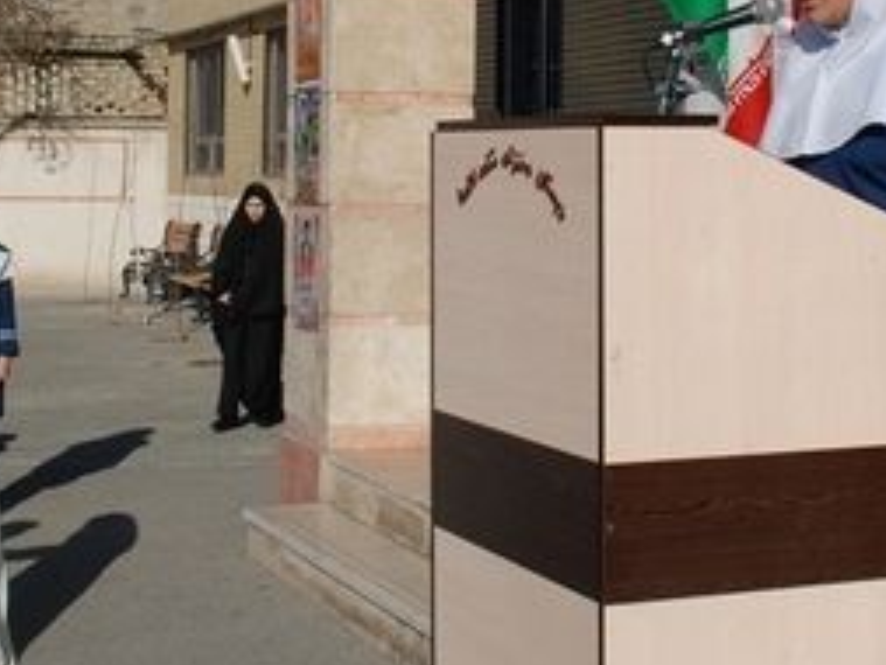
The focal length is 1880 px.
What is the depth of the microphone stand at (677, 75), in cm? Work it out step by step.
Opposite edges: (675, 24), (675, 114)
Actual size ~ 18.2 cm
Size in the image = 114 - 24 = 90 px
Depth = focal length * actual size / size in the image = 1880 * 18.2 / 90 = 380.2 cm
